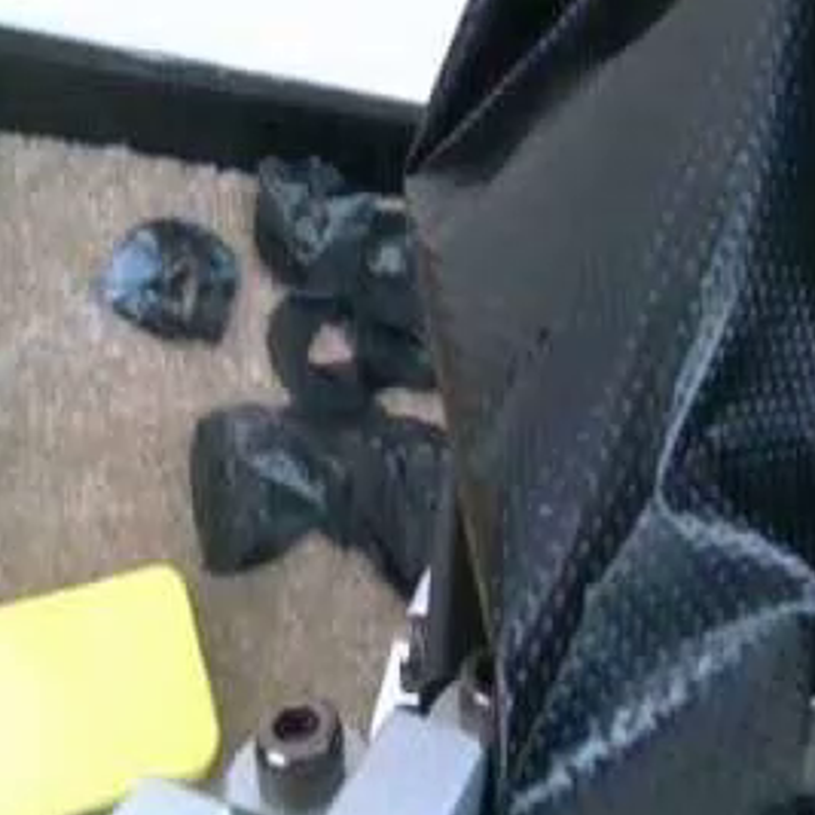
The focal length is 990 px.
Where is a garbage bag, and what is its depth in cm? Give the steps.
Pixel: (175, 270)
Edge pixels: (112, 258), (231, 298)
Size in pixels = √((231 - 112)² + (298 - 258)²) = 126 px
Real size ≈ 5.9 cm
Depth = focal length · real size / size in pixels = 990 · 5.9 / 126 = 46.4 cm
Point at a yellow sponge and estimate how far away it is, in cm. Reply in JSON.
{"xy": [32, 709], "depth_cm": 37.5}
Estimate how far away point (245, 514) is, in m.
0.456
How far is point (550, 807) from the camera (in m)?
0.083
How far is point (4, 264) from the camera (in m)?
0.468
